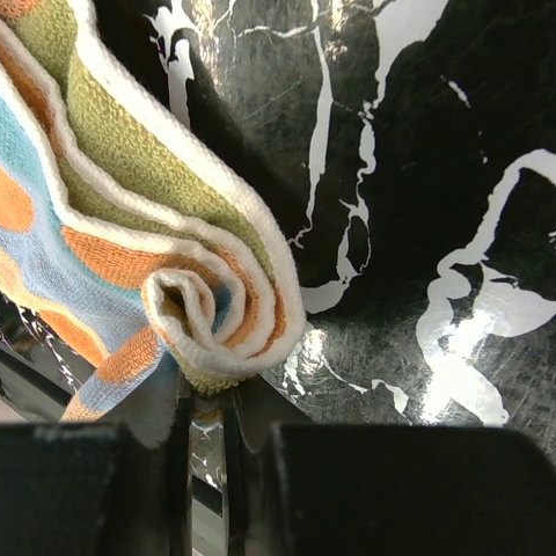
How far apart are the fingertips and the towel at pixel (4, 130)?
8.6 centimetres
